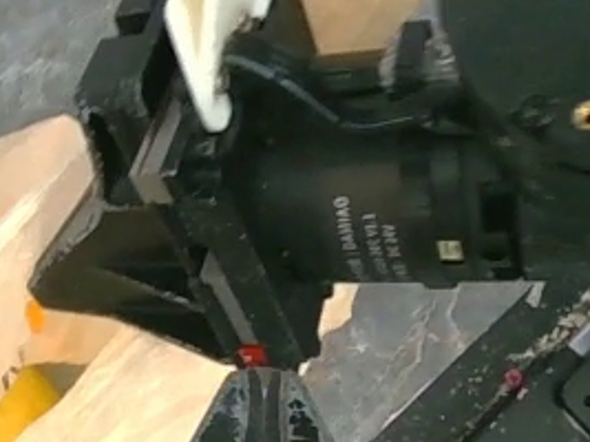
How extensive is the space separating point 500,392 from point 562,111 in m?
0.379

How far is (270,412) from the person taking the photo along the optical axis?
0.125 meters

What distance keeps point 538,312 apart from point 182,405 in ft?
0.791

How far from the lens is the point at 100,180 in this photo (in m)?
0.227

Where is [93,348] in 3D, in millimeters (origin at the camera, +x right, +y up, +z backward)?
(-72, -46, -341)

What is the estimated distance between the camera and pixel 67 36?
0.522m

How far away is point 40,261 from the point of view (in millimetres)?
290

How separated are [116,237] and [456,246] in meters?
0.098

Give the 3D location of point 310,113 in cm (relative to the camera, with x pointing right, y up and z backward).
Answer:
(0.3, 2.3, -21.0)

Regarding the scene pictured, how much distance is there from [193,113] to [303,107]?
0.025 metres

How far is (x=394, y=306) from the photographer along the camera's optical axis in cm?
48.8

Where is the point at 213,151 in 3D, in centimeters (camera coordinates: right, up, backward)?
(-1.7, 1.4, -19.7)

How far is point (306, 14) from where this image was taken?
9.30 inches

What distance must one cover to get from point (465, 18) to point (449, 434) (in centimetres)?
37.0

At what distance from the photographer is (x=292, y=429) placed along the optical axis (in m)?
0.115

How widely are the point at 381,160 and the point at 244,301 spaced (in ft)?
0.161

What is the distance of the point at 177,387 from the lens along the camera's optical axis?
32.9cm

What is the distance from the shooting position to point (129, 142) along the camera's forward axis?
0.687 feet
